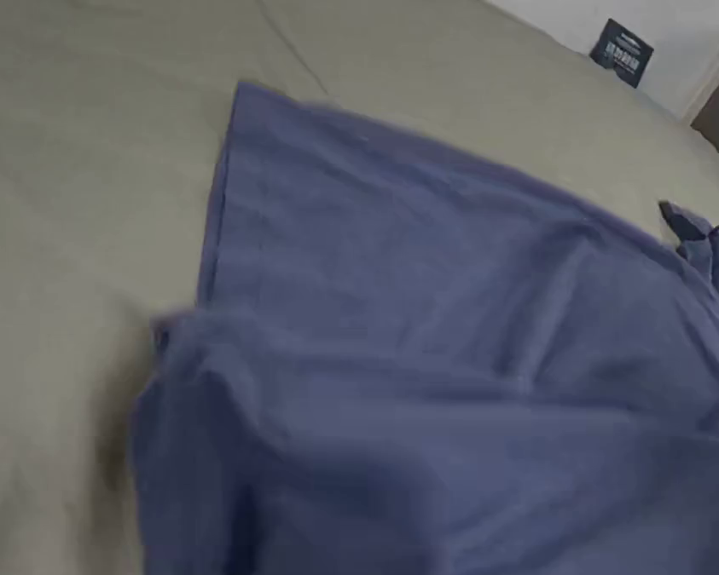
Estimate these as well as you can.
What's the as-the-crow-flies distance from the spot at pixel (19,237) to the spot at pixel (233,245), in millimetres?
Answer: 98
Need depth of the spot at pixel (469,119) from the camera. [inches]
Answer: 16.0
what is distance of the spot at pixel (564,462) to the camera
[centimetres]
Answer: 21.4
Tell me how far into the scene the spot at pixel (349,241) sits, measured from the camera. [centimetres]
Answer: 24.6
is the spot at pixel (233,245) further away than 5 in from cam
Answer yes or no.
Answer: yes
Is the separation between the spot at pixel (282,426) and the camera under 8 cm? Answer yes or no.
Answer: no
